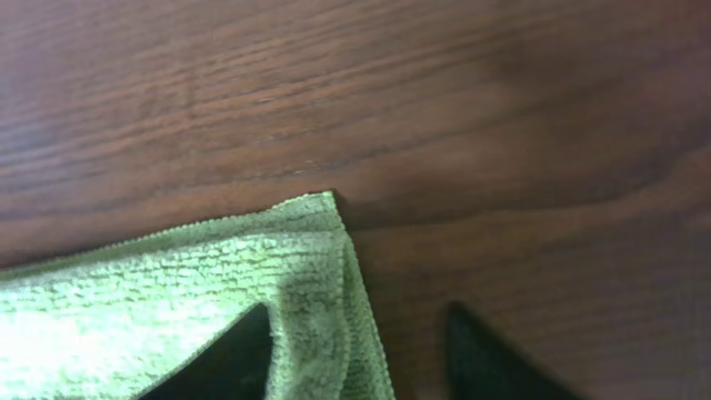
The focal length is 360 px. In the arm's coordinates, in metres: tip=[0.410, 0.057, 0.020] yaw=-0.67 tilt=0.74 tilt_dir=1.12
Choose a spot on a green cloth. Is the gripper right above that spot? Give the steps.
Green cloth: at (114, 311)
Going straight down, the gripper lands at: (364, 326)
Offset right in the picture ~ -0.084 m
Offset up in the picture ~ 0.003 m
Picture right, in the arm's axes = (cos(yaw), sin(yaw)) = (cos(-0.67), sin(-0.67)) = (0.784, -0.621)
Picture up, in the arm's axes = (-sin(yaw), cos(yaw)) = (0.621, 0.784)
Move = offset right * picture right + offset up * picture up = -0.084 * (0.784, -0.621) + 0.003 * (0.621, 0.784) = (-0.064, 0.055) m
New position = tip + move = (0.410, 0.057) + (-0.064, 0.055) = (0.346, 0.112) m
Length of the move = sqrt((-0.064)**2 + 0.055**2) = 0.084 m
Lined up (within 0.02 m)? 0.084 >= 0.02, so no
